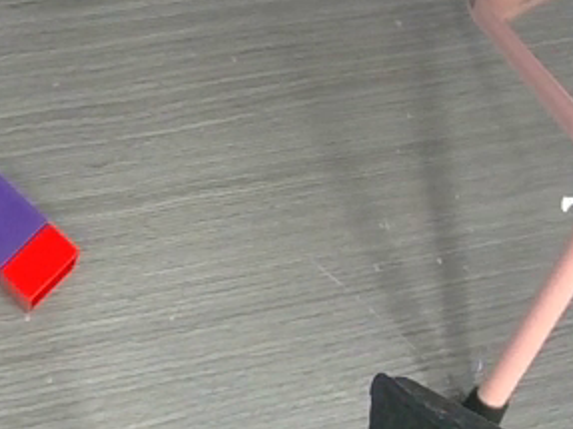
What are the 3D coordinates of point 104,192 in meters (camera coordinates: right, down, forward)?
(-0.088, -0.011, 0.412)

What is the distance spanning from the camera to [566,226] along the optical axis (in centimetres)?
48.7

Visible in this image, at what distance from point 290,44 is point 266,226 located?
0.10 meters

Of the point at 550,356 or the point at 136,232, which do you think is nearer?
the point at 136,232

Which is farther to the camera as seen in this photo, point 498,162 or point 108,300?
point 498,162

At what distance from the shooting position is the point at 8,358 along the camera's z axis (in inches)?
14.85

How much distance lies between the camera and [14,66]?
415mm

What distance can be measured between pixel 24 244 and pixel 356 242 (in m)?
0.17

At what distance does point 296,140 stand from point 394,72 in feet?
0.23

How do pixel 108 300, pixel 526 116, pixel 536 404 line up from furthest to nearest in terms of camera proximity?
pixel 526 116
pixel 536 404
pixel 108 300

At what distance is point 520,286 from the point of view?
1.538ft

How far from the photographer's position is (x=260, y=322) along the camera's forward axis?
420mm

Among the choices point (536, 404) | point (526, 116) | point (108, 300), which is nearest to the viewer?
point (108, 300)

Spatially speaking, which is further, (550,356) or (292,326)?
(550,356)

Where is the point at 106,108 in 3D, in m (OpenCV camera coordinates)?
(-0.090, -0.052, 0.424)

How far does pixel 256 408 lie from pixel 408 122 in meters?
0.17

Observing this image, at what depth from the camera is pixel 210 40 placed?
1.483 ft

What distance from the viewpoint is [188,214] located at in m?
0.42

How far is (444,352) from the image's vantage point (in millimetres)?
446

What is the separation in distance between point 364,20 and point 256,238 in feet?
0.45

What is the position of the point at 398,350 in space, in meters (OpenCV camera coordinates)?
(0.054, 0.068, 0.438)

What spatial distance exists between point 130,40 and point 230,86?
0.06 metres

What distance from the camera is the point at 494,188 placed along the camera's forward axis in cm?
47.9
